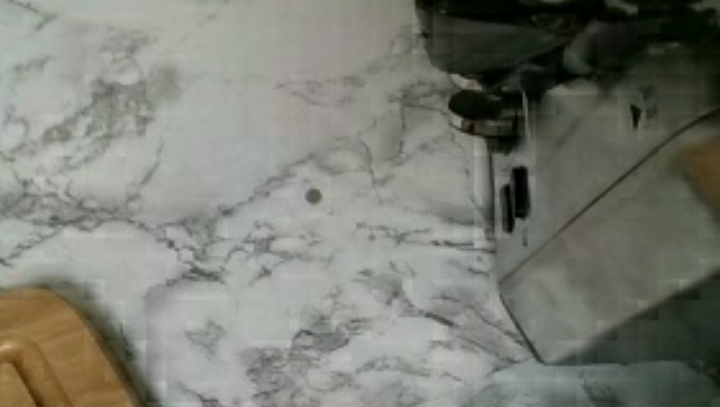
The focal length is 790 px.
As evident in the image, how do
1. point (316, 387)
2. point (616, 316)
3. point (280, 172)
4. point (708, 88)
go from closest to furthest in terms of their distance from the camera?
point (708, 88), point (616, 316), point (316, 387), point (280, 172)

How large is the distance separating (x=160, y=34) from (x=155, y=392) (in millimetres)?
139

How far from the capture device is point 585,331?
0.704 feet

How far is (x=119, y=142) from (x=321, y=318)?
102mm

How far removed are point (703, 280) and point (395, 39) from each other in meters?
0.19

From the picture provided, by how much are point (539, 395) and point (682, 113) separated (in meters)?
0.16

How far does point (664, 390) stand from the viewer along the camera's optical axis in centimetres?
28.4

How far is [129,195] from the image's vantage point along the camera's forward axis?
29.5 cm

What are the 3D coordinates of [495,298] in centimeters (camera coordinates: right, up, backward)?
(5.0, -3.5, -29.1)

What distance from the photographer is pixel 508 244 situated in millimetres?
251

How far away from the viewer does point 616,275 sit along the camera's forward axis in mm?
184

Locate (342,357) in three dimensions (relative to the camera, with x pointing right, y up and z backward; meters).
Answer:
(-0.006, -0.055, -0.282)

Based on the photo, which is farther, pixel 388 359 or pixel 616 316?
pixel 388 359

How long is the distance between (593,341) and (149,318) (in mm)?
154

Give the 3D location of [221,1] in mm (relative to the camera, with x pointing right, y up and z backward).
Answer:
(-55, 81, -320)

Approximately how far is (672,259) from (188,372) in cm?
17.7

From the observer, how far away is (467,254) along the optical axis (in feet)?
0.97

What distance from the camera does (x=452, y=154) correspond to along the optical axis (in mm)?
306

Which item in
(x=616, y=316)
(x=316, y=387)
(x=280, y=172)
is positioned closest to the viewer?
(x=616, y=316)

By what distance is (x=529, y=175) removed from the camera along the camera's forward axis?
0.23 meters

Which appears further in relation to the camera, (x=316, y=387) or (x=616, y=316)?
(x=316, y=387)

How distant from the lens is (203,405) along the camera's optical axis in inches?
10.78
